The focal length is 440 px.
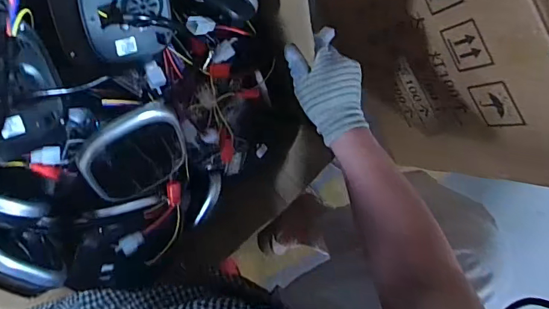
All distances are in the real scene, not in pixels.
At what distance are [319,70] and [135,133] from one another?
0.223 metres

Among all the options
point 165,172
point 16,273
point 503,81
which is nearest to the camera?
point 16,273

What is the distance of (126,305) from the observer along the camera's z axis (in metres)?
0.589

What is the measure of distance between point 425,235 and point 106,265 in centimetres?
39.8

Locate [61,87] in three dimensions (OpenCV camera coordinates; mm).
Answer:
(-224, -71, 441)

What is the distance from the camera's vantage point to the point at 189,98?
54.2 cm

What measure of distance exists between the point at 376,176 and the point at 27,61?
1.248ft

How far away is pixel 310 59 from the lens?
52.2 cm

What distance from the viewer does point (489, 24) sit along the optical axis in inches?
22.44

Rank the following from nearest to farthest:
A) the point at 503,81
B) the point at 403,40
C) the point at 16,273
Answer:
the point at 16,273
the point at 503,81
the point at 403,40

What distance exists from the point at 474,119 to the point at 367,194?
292mm

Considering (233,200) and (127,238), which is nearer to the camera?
(127,238)

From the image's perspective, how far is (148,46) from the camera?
44.1 cm

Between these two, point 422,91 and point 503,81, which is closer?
point 503,81

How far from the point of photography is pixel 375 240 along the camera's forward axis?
1.588 feet

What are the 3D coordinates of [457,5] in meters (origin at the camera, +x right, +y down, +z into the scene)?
(0.245, -0.203, 0.601)

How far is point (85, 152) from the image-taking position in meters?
0.435

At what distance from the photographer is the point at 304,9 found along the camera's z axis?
45.1 centimetres

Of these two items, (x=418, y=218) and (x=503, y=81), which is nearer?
(x=418, y=218)

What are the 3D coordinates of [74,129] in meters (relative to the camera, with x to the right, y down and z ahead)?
(-0.221, -0.028, 0.471)

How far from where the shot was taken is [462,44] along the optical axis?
628 millimetres

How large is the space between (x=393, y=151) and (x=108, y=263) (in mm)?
687

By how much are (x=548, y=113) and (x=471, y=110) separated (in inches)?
4.78
